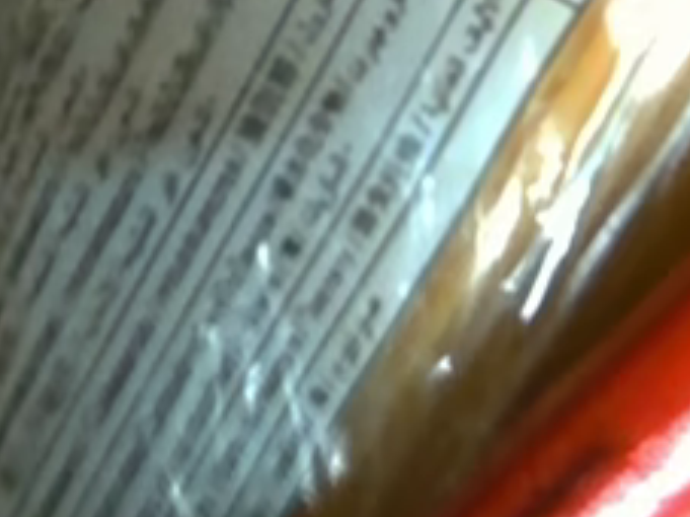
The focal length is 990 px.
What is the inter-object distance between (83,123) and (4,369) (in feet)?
0.054

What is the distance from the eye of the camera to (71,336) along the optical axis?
60 mm

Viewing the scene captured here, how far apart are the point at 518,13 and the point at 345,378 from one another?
0.88 inches

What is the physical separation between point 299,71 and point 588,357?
0.022m

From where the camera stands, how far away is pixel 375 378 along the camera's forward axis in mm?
57

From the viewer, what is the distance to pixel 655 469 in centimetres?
5.2

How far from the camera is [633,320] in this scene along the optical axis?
0.055 meters

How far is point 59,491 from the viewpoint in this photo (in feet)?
0.200

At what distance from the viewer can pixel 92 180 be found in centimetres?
5.9

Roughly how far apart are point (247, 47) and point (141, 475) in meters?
0.026

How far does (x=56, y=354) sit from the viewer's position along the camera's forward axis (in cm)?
6.0

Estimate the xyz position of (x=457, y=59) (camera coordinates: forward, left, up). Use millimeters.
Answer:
(54, -6, 11)

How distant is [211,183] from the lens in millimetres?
57

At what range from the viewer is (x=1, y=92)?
0.200 ft

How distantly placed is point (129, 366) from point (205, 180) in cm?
1.2

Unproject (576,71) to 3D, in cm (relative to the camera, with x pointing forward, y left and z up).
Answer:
(5.4, -1.2, 1.0)

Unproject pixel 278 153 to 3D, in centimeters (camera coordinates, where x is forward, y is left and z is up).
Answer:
(5.6, 0.4, 0.6)
